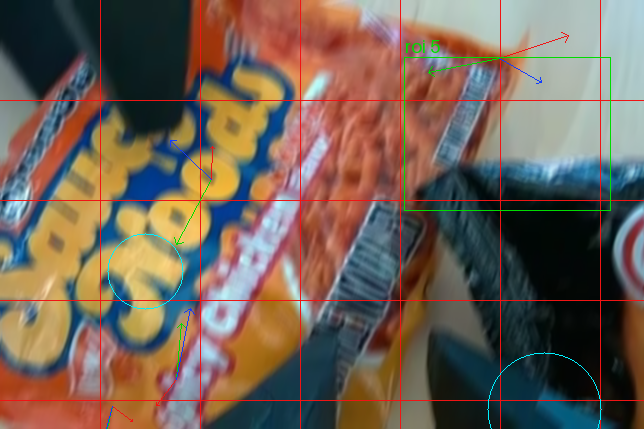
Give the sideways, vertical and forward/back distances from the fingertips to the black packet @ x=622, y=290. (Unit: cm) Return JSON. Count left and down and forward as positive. {"left_cm": -4.7, "down_cm": -1.9, "forward_cm": -1.0}
